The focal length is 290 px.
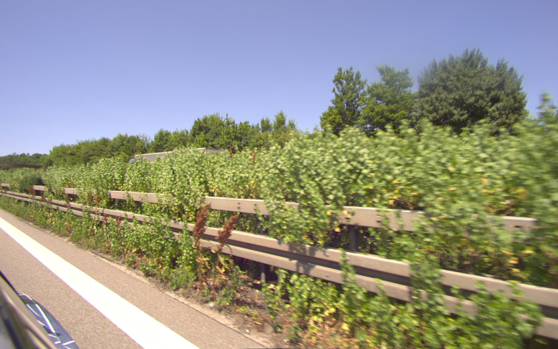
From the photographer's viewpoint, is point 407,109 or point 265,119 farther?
point 265,119

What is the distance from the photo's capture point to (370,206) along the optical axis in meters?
2.76

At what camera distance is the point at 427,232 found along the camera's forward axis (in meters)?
2.34

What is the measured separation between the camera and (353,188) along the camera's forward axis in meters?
2.96

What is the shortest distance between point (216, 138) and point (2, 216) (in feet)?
111

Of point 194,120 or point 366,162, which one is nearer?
point 366,162

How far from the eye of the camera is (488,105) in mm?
21238

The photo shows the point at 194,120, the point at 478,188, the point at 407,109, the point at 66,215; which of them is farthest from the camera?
the point at 194,120

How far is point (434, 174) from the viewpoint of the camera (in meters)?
2.47

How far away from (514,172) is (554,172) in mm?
226

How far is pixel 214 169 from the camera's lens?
4.76 meters

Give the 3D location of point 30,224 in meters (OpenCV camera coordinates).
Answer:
(-8.10, 1.63, 9.64)

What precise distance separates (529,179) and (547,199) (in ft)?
1.61

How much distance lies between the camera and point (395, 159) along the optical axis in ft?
8.95

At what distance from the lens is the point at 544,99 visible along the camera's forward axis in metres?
2.18

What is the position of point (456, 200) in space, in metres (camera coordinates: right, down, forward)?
(1.36, 0.20, 2.17)

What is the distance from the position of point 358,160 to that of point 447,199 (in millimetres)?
888

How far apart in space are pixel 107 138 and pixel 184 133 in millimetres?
36564

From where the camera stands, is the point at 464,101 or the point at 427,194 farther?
the point at 464,101

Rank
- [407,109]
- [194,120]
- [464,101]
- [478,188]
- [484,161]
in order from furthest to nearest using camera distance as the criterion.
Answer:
1. [194,120]
2. [407,109]
3. [464,101]
4. [478,188]
5. [484,161]

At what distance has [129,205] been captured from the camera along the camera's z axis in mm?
8033

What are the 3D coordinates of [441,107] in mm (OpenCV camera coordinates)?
(13001, -5037, 22677)

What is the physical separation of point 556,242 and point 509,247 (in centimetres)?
28
